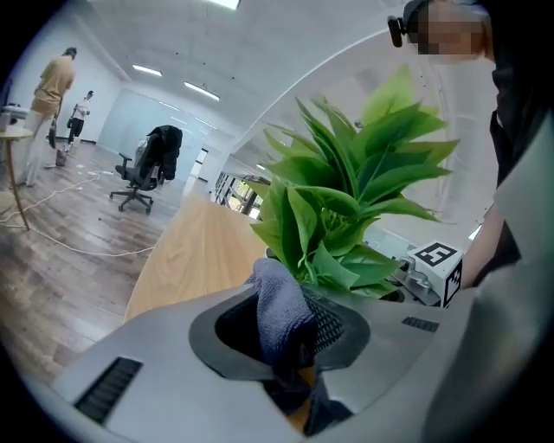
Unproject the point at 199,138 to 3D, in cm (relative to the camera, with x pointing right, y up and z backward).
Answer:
(-285.4, 310.8, -397.2)

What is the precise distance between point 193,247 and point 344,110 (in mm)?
3984

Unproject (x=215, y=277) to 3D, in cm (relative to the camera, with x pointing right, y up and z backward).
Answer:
(-11.3, -10.6, -22.2)

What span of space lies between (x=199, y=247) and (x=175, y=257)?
0.08 meters

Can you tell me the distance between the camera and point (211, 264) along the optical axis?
0.816ft

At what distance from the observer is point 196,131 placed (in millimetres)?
3814

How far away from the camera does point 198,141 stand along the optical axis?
3999 mm

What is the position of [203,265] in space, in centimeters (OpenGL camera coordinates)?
(-14.4, -8.8, -23.3)

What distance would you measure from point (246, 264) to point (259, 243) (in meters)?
0.17

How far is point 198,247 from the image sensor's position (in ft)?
0.90

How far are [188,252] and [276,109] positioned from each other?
7.423ft

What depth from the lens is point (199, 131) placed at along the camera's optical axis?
3.87m

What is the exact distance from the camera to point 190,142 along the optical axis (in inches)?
151.41

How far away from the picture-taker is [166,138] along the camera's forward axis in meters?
1.07

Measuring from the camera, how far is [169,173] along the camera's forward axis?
1434 mm

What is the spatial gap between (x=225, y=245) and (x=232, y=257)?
56 mm

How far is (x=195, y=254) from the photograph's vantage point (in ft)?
0.81
